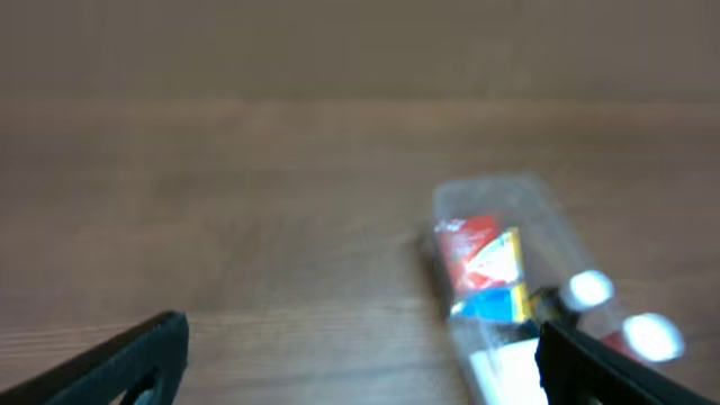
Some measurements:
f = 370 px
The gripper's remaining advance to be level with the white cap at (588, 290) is 7.6 inches.
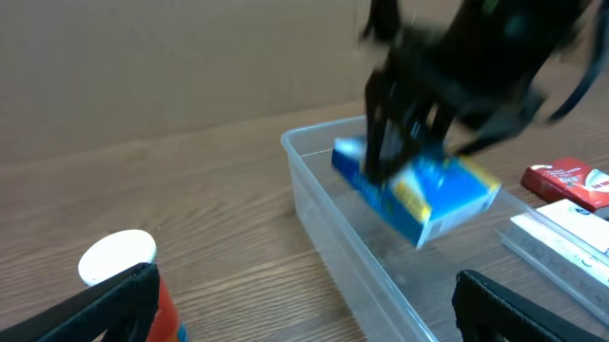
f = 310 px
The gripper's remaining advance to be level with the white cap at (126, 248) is 2.0 inches.
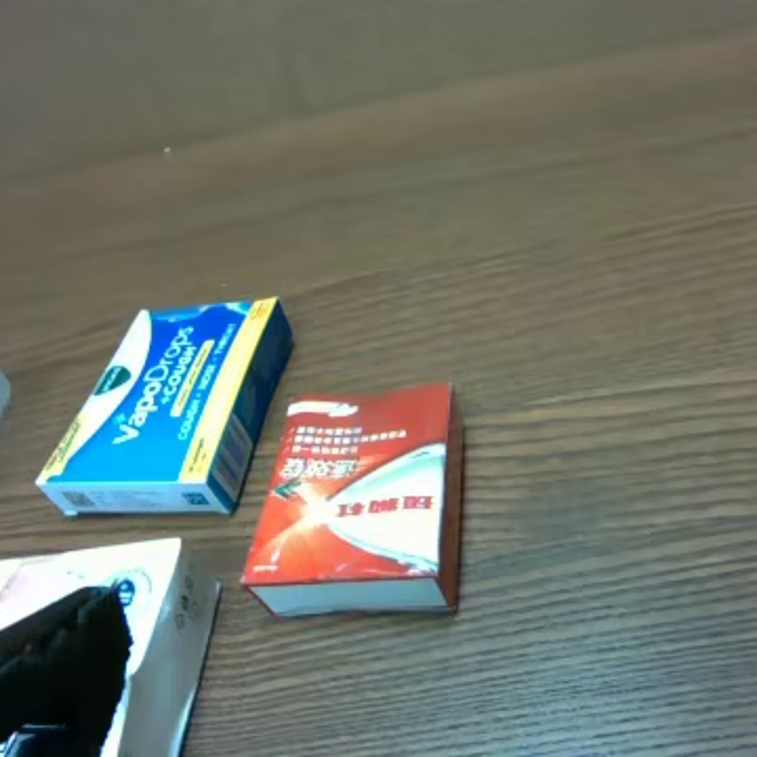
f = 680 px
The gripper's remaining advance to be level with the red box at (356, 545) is 4.7 inches.
